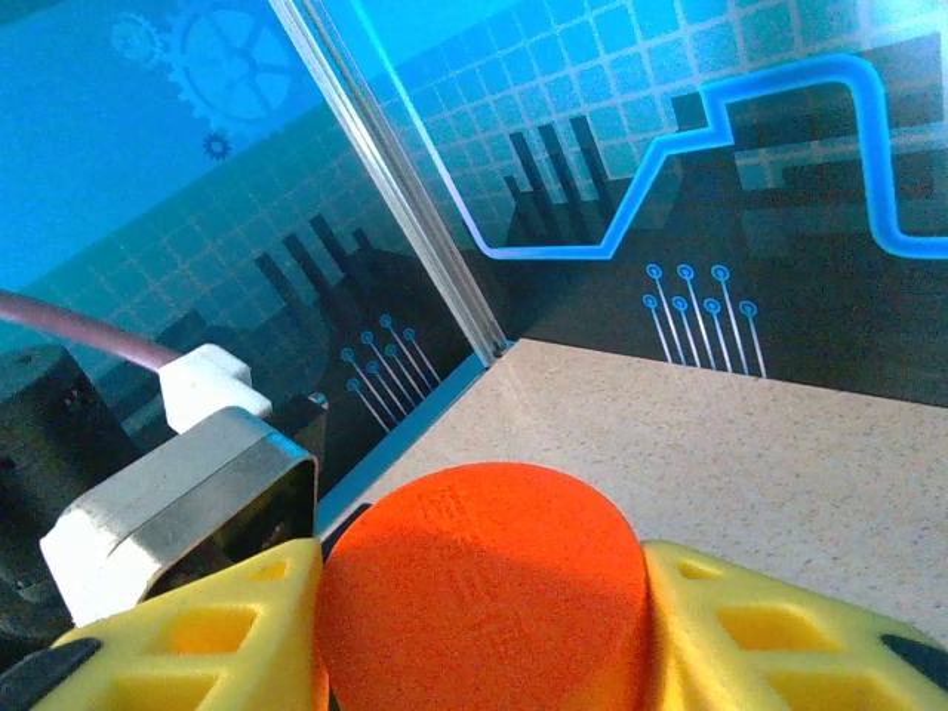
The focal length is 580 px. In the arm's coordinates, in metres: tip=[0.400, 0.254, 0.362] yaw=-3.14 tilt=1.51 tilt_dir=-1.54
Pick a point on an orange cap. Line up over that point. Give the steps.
Orange cap: pixel (482, 563)
Spot straight below the gripper: (484, 576)
Offset right in the image: about 0.004 m
Offset up in the image: about -0.006 m (measured parallel to the ground, though from here the point appears above the landing spot)
Image right, in the arm's axes = (cos(yaw), sin(yaw)) = (cos(-3.14), sin(-3.14)) = (-1.000, -0.002)
Image up, in the arm's axes = (-sin(yaw), cos(yaw)) = (0.002, -1.000)
Move = offset right * image right + offset up * image up = 0.004 * (-1.000, -0.002) + (-0.006) * (0.002, -1.000) = (-0.004, 0.006) m
New position = tip + move = (0.400, 0.254) + (-0.004, 0.006) = (0.396, 0.260) m
Distance to move = sqrt((-0.004)^2 + 0.006^2) = 0.007 m
Lined up already (within 0.02 m)? 0.007 < 0.02, so yes
